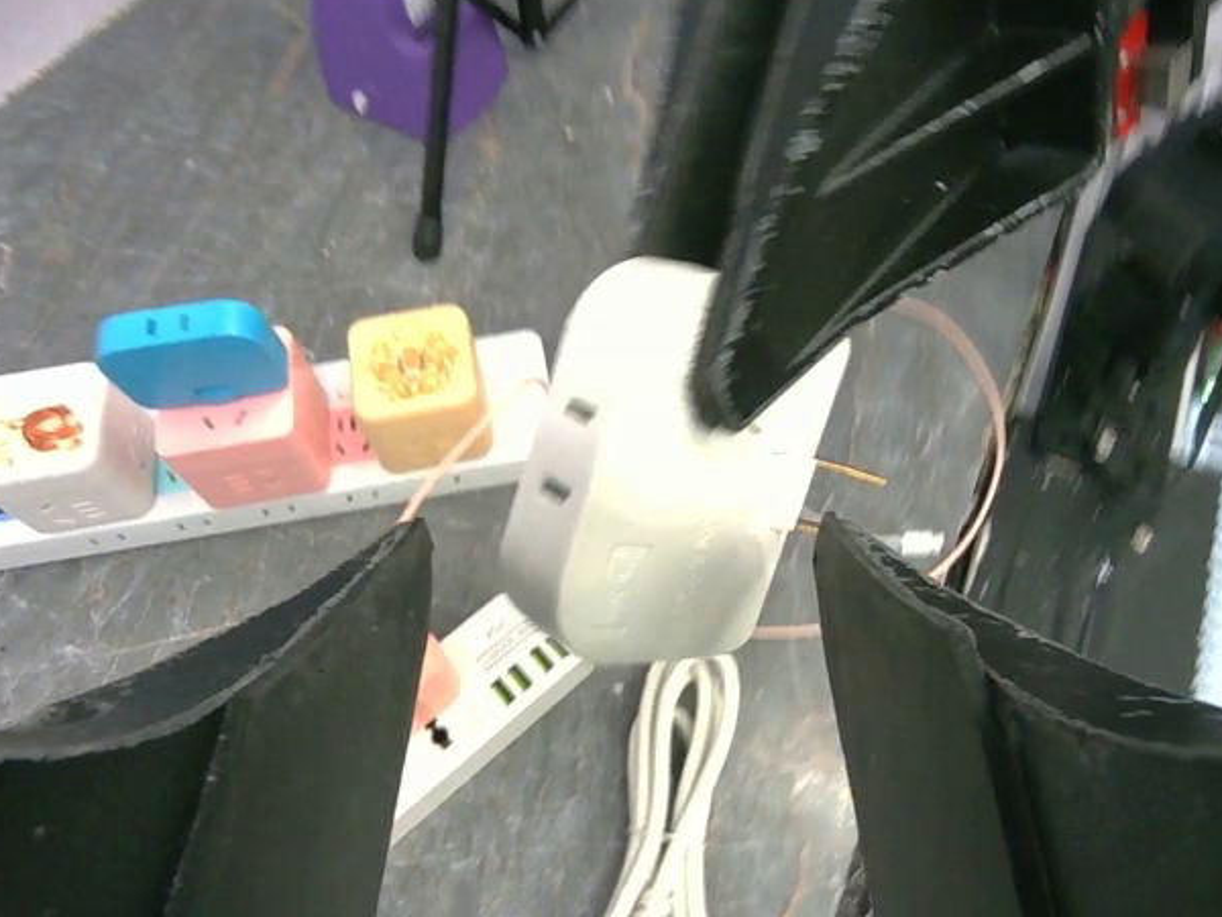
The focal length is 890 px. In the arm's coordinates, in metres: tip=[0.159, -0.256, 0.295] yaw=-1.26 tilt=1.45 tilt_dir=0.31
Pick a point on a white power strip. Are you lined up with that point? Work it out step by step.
White power strip: pixel (518, 667)
Where the gripper would land if lowered vertically: (625, 540)
Gap right in the image ≈ -0.054 m
Gap up in the image ≈ 0.059 m (measured parallel to the ground, though from here the point appears below the landing spot)
Image right, in the arm's axes = (cos(yaw), sin(yaw)) = (cos(-1.26), sin(-1.26)) = (0.306, -0.952)
Image up, in the arm's axes = (-sin(yaw), cos(yaw)) = (0.952, 0.306)
Move = gap right * image right + gap up * image up = -0.054 * (0.306, -0.952) + 0.059 * (0.952, 0.306) = (0.040, 0.069) m
Goal = tip + move = (0.159, -0.256) + (0.040, 0.069) = (0.199, -0.187) m
Distance to move = sqrt(0.040^2 + 0.069^2) = 0.080 m
Lined up (within 0.02 m)? 0.080 >= 0.02, so no
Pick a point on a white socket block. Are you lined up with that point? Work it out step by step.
White socket block: pixel (56, 457)
Where the gripper would land if lowered vertically: (625, 540)
Gap right in the image ≈ -0.250 m
Gap up in the image ≈ 0.131 m
Image right, in the arm's axes = (cos(yaw), sin(yaw)) = (cos(-1.26), sin(-1.26)) = (0.306, -0.952)
Image up, in the arm's axes = (-sin(yaw), cos(yaw)) = (0.952, 0.306)
Move = gap right * image right + gap up * image up = -0.250 * (0.306, -0.952) + 0.131 * (0.952, 0.306) = (0.048, 0.278) m
Goal = tip + move = (0.159, -0.256) + (0.048, 0.278) = (0.207, 0.022) m
Distance to move = sqrt(0.048^2 + 0.278^2) = 0.282 m
Lined up (within 0.02 m)? 0.282 >= 0.02, so no
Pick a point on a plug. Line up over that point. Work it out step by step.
Plug: pixel (188, 355)
Where the gripper would land if lowered vertically: (625, 540)
Gap right in the image ≈ -0.177 m
Gap up in the image ≈ 0.150 m
Image right, in the arm's axes = (cos(yaw), sin(yaw)) = (cos(-1.26), sin(-1.26)) = (0.306, -0.952)
Image up, in the arm's axes = (-sin(yaw), cos(yaw)) = (0.952, 0.306)
Move = gap right * image right + gap up * image up = -0.177 * (0.306, -0.952) + 0.150 * (0.952, 0.306) = (0.089, 0.214) m
Goal = tip + move = (0.159, -0.256) + (0.089, 0.214) = (0.248, -0.042) m
Distance to move = sqrt(0.089^2 + 0.214^2) = 0.232 m
Lined up already (within 0.02 m)? 0.232 >= 0.02, so no
